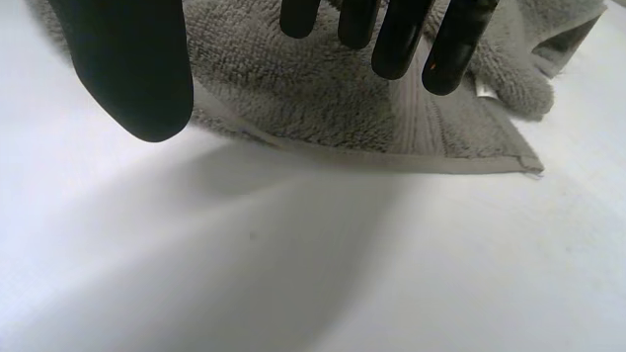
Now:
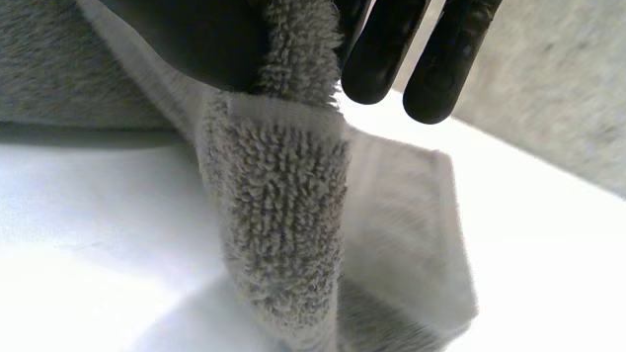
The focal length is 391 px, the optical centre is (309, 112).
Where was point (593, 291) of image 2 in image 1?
[613, 63]
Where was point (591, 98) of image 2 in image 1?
out of view
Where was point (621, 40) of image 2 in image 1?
out of view
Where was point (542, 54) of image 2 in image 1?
out of view
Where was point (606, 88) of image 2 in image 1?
out of view
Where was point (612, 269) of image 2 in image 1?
out of view
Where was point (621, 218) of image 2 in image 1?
out of view
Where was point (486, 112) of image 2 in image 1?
out of view
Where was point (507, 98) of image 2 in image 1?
out of view
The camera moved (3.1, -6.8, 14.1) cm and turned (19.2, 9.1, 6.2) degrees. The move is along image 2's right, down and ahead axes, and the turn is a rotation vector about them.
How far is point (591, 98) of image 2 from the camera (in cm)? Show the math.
In image 1: out of view, so can't triangulate
Depth ≈ 52.2 cm
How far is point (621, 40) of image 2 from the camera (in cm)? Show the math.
In image 1: out of view, so can't triangulate
Depth ≈ 49.7 cm
